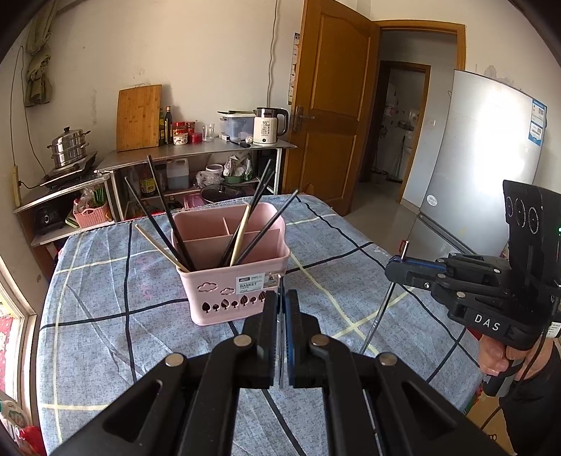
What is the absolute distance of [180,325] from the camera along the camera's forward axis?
0.282 metres

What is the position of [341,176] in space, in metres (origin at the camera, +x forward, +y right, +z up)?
(1.851, 0.529, 0.454)

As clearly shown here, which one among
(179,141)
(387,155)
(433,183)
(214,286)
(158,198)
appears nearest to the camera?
(214,286)

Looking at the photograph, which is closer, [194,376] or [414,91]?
[194,376]

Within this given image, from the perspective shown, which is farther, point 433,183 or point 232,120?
point 232,120

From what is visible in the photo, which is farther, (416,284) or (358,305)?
(358,305)

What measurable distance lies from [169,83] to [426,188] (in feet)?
9.586

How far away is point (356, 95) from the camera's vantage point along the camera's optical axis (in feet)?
4.797

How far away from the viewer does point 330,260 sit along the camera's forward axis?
0.450m

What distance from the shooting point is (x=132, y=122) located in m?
1.075

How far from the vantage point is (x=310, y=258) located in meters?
0.449

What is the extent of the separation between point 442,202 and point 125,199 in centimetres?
176.8

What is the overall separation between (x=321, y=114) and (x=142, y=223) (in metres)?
1.396

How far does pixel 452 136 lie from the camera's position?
2.253ft

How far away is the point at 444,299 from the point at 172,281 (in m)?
0.386

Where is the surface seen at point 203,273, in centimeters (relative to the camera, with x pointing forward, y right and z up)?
(24.5, -9.1, -5.3)

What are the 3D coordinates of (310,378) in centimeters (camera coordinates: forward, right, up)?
(6.3, 1.1, -5.2)

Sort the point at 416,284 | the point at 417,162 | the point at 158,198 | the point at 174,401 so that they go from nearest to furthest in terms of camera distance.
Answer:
the point at 174,401 < the point at 416,284 < the point at 158,198 < the point at 417,162

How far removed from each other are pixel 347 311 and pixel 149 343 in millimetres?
316

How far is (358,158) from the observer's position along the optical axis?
1840mm

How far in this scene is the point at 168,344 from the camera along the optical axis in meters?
0.248

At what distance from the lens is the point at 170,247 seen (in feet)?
0.790

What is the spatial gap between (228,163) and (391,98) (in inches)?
120.45
